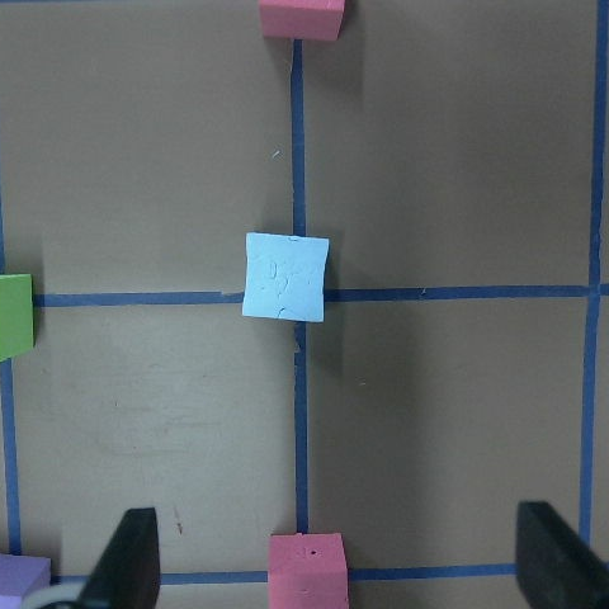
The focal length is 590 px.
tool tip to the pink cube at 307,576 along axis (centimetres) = 26.3
